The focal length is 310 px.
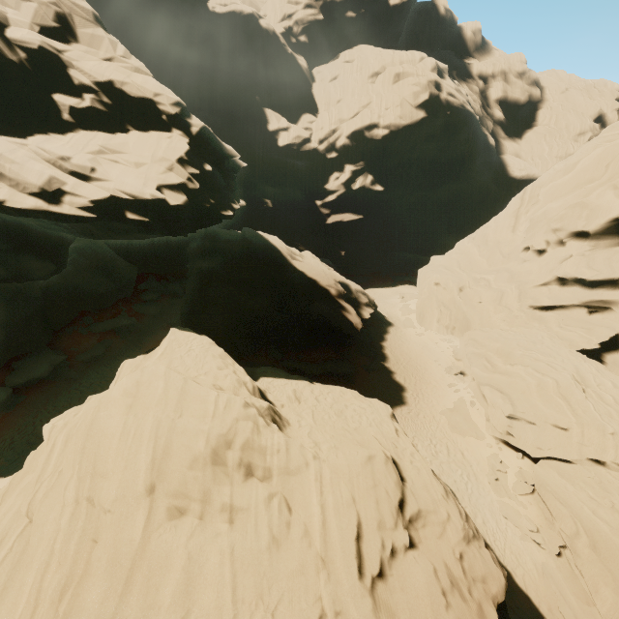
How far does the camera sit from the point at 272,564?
26.7 ft

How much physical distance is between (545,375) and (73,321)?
122 feet

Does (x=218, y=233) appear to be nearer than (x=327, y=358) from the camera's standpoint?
No

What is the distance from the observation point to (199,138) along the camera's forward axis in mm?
19281

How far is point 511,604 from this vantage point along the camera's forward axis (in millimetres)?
14078

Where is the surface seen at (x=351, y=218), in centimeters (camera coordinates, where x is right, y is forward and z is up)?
(806, 5931, 1752)

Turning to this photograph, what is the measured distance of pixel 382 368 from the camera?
2906 cm

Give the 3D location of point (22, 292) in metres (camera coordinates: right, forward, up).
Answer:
(-20.38, 22.00, 1.20)

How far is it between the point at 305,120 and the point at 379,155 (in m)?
15.5

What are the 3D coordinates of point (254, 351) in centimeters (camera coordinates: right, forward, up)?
(-493, 2791, -379)

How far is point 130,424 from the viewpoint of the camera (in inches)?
373

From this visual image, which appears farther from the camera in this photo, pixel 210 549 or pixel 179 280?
pixel 179 280

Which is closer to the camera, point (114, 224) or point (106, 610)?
point (106, 610)

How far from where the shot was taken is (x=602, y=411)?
1848 centimetres

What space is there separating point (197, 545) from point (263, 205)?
5130cm

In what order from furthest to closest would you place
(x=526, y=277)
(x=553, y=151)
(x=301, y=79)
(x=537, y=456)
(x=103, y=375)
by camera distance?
(x=553, y=151) → (x=301, y=79) → (x=526, y=277) → (x=103, y=375) → (x=537, y=456)

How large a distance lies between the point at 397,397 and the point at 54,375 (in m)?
26.0

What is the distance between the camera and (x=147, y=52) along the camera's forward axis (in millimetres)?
52312

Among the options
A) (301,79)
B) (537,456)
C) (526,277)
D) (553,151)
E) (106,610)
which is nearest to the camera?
(106,610)

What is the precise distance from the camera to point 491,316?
31.0 m

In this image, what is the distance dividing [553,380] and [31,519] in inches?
1054

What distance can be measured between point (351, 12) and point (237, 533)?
274 ft

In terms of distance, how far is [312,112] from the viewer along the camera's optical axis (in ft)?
193
